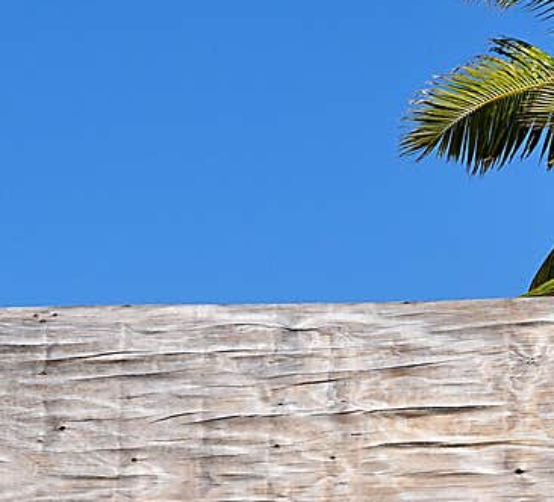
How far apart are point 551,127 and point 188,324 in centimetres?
717

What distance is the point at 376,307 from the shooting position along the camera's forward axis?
23.1 ft

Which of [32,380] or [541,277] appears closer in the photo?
[32,380]

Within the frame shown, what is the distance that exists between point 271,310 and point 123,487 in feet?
2.95

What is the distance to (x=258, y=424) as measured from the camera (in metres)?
7.02

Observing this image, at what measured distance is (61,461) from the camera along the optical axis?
713 centimetres

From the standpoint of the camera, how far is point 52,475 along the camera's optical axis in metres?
7.12

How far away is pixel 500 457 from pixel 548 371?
0.38 metres

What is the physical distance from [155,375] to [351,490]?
0.92 meters

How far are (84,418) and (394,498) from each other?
1.28 m

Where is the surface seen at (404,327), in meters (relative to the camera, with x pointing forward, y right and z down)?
(6.98, 0.49, 0.30)

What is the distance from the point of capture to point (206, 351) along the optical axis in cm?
714

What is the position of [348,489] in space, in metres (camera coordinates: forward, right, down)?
(6.88, 0.27, 0.91)

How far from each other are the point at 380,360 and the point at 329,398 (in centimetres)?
25

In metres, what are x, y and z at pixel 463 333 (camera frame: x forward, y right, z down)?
(6.93, 0.72, 0.32)

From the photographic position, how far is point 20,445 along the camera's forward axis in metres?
7.18

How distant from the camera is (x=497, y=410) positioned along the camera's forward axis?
22.4 ft

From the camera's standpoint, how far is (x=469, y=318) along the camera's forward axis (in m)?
6.95

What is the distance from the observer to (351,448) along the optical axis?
6.91 metres

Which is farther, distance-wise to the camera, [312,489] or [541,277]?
[541,277]
